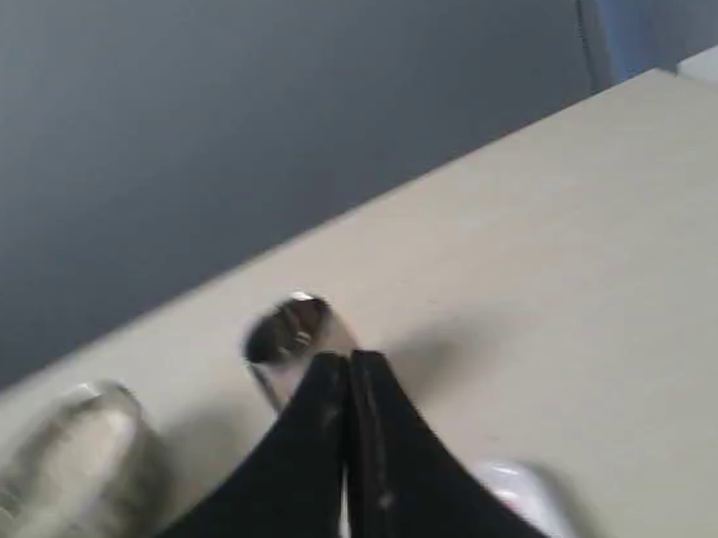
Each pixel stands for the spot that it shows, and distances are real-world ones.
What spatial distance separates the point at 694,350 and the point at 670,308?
0.115 feet

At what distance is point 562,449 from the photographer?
33.4 centimetres

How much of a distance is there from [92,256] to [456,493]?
2.881ft

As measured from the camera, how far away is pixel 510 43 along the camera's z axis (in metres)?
0.840

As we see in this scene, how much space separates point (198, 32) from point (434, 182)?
1.181 feet

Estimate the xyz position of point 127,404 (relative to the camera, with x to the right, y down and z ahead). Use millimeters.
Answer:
(-171, 100, 479)

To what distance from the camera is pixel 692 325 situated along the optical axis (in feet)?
1.165

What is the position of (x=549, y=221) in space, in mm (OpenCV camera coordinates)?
(148, -37, 494)

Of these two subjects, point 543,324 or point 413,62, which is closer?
point 543,324

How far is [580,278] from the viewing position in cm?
42.7

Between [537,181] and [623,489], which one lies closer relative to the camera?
[623,489]

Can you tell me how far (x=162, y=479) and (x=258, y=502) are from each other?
0.431 meters

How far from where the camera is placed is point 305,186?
0.876 m

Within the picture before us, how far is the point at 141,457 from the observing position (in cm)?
44.6

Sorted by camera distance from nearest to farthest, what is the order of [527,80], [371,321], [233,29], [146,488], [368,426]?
[368,426], [146,488], [371,321], [233,29], [527,80]

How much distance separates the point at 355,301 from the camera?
537 mm

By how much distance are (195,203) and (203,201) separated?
0.034 feet

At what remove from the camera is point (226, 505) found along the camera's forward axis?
7.1cm

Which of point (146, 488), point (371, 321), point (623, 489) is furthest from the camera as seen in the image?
point (371, 321)

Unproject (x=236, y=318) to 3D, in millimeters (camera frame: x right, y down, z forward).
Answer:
(-118, 47, 617)

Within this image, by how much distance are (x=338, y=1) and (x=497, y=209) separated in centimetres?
39.2

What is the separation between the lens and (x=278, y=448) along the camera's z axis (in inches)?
3.30

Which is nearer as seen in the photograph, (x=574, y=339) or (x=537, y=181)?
(x=574, y=339)
